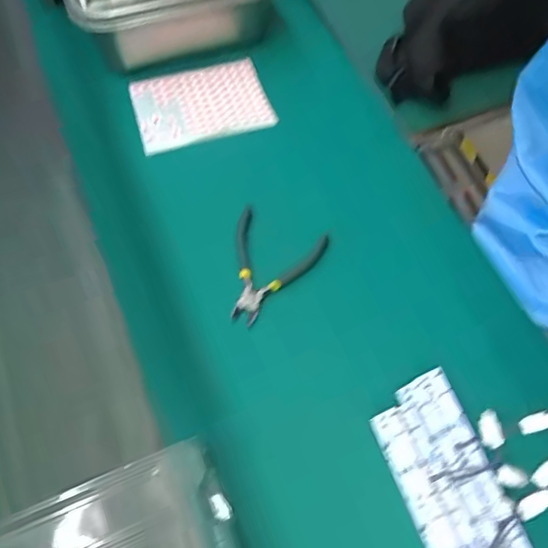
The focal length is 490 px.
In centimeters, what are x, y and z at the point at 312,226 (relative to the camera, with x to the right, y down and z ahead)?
(7.3, -9.2, 93.0)

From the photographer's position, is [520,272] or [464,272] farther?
[464,272]

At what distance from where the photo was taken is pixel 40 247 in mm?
796

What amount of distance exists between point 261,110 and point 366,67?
0.281 m

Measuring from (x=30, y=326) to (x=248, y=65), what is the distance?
22.22 inches

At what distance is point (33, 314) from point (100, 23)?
19.75 inches

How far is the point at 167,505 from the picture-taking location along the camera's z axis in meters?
0.388

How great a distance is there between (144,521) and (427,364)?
0.704m

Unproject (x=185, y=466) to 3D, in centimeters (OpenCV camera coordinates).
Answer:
(-7.0, 15.3, 39.4)

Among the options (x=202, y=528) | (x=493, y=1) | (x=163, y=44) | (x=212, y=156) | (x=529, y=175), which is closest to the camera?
(x=202, y=528)

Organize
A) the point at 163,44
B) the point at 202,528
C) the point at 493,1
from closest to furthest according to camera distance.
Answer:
the point at 202,528 → the point at 493,1 → the point at 163,44

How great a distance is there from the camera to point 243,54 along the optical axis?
0.642 meters

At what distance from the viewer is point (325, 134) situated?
2.732 feet

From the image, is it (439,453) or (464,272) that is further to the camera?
(464,272)

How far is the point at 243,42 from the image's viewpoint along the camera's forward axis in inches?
24.72

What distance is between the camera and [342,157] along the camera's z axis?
2.861 feet

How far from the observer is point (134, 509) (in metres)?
0.387

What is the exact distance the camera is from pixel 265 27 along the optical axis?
619 millimetres

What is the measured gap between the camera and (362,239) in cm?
95.8

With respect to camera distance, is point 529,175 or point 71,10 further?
point 71,10

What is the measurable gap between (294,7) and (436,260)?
54.5cm

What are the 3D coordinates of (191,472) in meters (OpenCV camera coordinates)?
(-0.066, 0.157, 0.393)

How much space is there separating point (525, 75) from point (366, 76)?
363 mm
